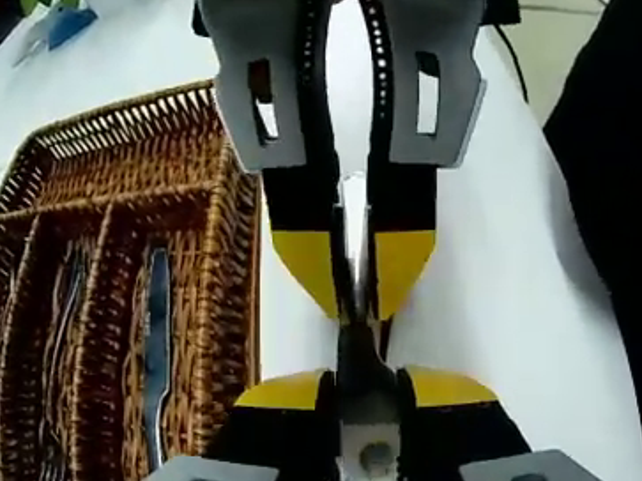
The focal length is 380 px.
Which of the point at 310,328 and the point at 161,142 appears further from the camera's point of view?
the point at 161,142

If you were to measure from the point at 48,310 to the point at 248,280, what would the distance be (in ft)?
0.574

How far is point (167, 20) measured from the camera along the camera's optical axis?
43.8 centimetres

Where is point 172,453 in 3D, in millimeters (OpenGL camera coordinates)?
(-90, -127, -183)

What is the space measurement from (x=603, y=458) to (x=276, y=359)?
20.8 centimetres

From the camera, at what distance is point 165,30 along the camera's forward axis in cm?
42.0

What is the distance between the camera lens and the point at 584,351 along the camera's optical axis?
17.7cm

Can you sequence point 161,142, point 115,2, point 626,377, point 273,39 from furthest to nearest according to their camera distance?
1. point 115,2
2. point 161,142
3. point 626,377
4. point 273,39

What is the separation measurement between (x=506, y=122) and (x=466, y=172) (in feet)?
0.215

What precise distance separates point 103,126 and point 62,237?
10.3cm

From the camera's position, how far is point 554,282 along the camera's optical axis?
200mm

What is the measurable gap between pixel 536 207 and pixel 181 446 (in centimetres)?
27.4

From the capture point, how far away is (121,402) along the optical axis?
0.652 feet

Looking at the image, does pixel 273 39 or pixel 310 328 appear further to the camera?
pixel 310 328

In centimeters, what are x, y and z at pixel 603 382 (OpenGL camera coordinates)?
(16.6, -9.0, -16.5)

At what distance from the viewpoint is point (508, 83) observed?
280 mm

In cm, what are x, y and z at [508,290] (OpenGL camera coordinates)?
(11.2, -3.2, -20.4)

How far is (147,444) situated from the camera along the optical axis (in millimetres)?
186

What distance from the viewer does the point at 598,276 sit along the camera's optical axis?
194mm

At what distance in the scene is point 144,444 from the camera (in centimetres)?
18.7

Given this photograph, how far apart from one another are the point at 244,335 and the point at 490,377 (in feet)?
0.465

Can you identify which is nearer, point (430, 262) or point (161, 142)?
point (430, 262)

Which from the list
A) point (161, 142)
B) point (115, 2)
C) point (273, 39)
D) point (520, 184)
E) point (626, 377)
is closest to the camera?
point (273, 39)
